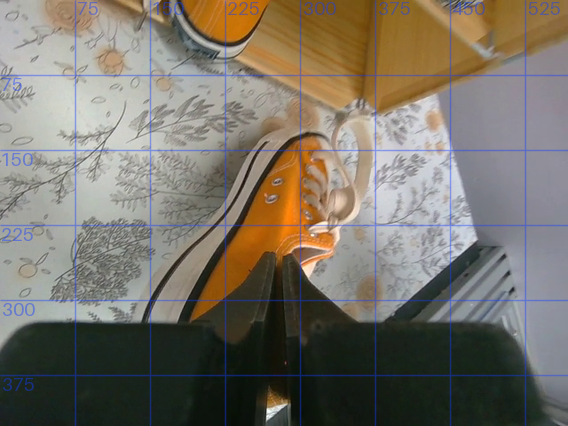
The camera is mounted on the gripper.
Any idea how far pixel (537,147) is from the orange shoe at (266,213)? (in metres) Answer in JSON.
{"answer_m": 0.450}
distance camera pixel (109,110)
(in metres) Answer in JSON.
{"answer_m": 0.248}
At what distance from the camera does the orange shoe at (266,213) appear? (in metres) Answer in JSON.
{"answer_m": 0.186}
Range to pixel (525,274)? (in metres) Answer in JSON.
{"answer_m": 0.543}
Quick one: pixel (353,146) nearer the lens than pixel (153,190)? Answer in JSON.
{"answer": false}
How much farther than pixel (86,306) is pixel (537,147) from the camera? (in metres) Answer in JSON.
{"answer_m": 0.225}
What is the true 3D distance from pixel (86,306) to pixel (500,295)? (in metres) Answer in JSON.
{"answer_m": 0.562}
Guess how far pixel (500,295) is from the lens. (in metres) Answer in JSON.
{"answer_m": 0.535}
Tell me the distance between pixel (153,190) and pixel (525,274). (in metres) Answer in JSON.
{"answer_m": 0.569}
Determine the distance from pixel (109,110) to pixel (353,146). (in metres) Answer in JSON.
{"answer_m": 0.243}
